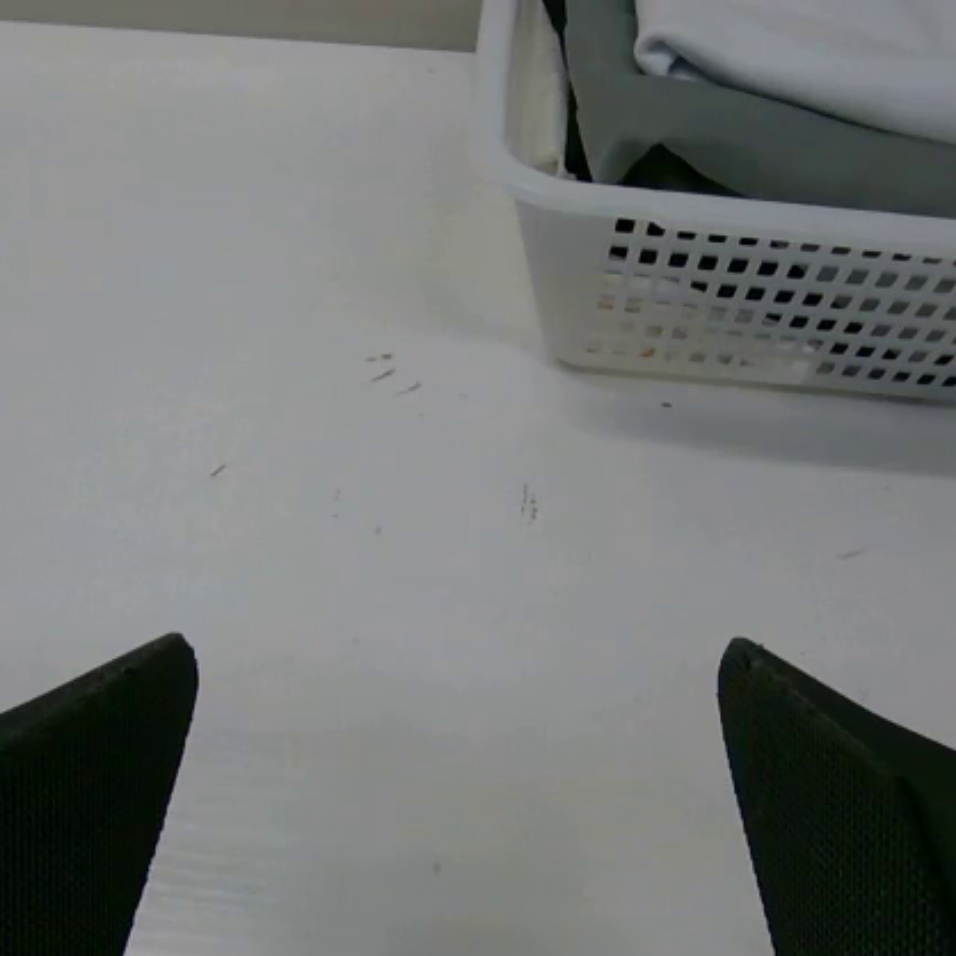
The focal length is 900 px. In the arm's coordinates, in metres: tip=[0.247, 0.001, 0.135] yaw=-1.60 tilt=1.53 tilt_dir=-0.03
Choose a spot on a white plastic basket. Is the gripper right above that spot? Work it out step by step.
White plastic basket: pixel (655, 284)
Spot straight below the gripper: (453, 889)
Gap right in the image ~ 0.065 m
Gap up in the image ~ 0.192 m
Image right, in the arm's axes = (cos(yaw), sin(yaw)) = (cos(-1.60), sin(-1.60)) = (-0.029, -1.000)
Image up, in the arm's axes = (-sin(yaw), cos(yaw)) = (1.000, -0.029)
Move = gap right * image right + gap up * image up = 0.065 * (-0.029, -1.000) + 0.192 * (1.000, -0.029) = (0.190, -0.071) m
Goal = tip + move = (0.247, 0.001) + (0.190, -0.071) = (0.437, -0.070) m
Distance to move = sqrt(0.190**2 + (-0.071)**2) = 0.203 m
Lined up (within 0.02 m)? 0.203 >= 0.02, so no
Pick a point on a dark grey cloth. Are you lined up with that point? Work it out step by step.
Dark grey cloth: pixel (714, 136)
Spot straight below the gripper: (453, 889)
Gap right in the image ~ 0.080 m
Gap up in the image ~ 0.214 m
Image right, in the arm's axes = (cos(yaw), sin(yaw)) = (cos(-1.60), sin(-1.60)) = (-0.029, -1.000)
Image up, in the arm's axes = (-sin(yaw), cos(yaw)) = (1.000, -0.029)
Move = gap right * image right + gap up * image up = 0.080 * (-0.029, -1.000) + 0.214 * (1.000, -0.029) = (0.212, -0.086) m
Goal = tip + move = (0.247, 0.001) + (0.212, -0.086) = (0.459, -0.085) m
Distance to move = sqrt(0.212**2 + (-0.086)**2) = 0.229 m
Lined up (within 0.02 m)? 0.229 >= 0.02, so no
